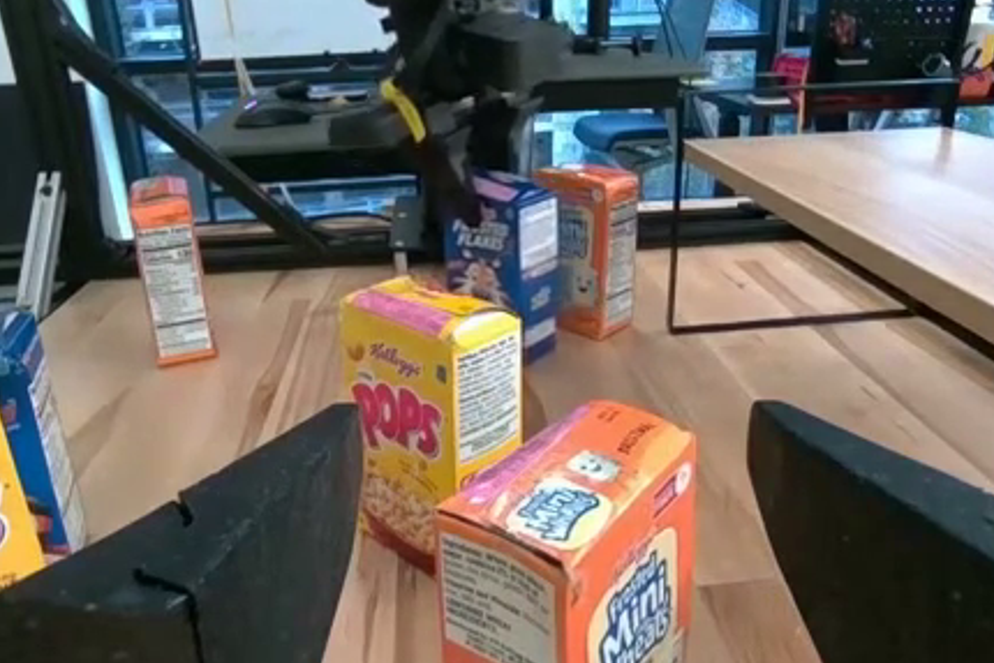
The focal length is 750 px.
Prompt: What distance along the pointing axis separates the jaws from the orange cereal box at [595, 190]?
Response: 0.435 metres.

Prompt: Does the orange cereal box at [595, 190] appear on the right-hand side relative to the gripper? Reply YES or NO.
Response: YES.

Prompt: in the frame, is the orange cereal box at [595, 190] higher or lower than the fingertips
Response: Higher.

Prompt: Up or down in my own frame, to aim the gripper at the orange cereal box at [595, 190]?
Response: Down.

